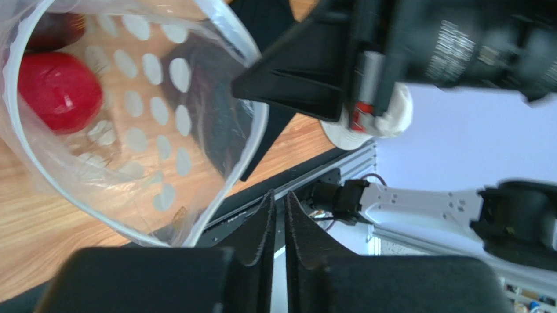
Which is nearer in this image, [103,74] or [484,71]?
[484,71]

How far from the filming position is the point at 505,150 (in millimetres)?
633

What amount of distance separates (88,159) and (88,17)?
15.1 cm

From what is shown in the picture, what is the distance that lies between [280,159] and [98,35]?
348mm

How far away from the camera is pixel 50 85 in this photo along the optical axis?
0.241 m

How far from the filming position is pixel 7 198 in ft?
0.920

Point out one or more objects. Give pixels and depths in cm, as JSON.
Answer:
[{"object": "dark purple fruit", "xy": [56, 27], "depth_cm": 24.7}]

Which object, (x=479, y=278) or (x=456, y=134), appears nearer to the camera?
(x=479, y=278)

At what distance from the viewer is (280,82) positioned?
7.37 inches

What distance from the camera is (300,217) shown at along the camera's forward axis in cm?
10.5

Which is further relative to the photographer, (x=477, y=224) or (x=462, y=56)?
(x=477, y=224)

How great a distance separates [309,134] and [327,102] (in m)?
0.430

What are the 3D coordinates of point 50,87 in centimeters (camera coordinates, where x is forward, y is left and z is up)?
(24.2, 19.3, 5.8)

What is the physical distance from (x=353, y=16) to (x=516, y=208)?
0.336 metres

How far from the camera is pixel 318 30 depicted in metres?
0.160

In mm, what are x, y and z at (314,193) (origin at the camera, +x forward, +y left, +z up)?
(622, -80, -82)

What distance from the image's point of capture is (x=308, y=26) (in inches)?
6.25

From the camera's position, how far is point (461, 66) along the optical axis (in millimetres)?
145
